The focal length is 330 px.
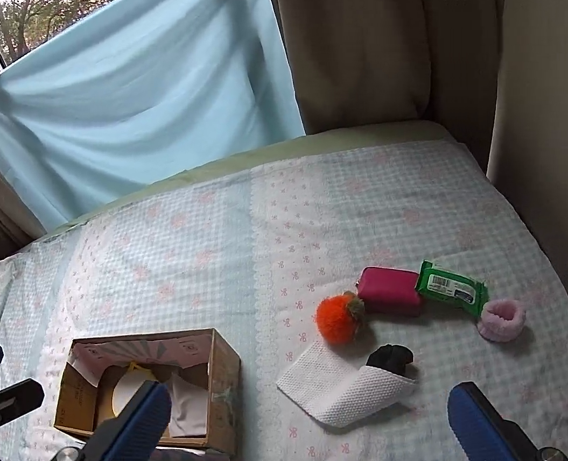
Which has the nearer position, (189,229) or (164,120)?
(189,229)

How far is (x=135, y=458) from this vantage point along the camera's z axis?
0.076 m

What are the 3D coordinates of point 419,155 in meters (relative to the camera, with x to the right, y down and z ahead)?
(0.316, -0.189, 0.730)

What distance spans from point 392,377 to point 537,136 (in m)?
0.682

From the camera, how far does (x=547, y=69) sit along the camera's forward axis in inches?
19.23

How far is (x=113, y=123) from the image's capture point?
3.420 ft

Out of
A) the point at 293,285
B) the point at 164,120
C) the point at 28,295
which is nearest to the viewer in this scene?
the point at 293,285

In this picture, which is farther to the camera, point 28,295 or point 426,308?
point 28,295

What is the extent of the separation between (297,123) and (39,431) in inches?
46.08

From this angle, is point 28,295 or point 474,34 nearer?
point 474,34

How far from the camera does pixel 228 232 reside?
71.9cm

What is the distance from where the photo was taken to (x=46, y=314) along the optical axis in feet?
2.407

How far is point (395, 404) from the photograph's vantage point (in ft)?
1.272

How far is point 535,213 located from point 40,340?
135.1 centimetres

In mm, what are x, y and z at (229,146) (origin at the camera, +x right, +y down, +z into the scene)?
(-199, -314, 1179)

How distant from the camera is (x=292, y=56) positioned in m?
0.786

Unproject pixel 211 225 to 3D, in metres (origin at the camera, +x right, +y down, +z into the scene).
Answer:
(-0.167, -0.015, 0.752)

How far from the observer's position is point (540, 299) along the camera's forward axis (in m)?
0.411

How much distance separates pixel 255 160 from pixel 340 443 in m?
0.725

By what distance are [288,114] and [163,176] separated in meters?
0.530

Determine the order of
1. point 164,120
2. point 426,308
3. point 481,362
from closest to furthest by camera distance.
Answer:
1. point 481,362
2. point 426,308
3. point 164,120

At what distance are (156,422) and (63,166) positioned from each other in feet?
4.567

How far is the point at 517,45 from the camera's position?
563 mm
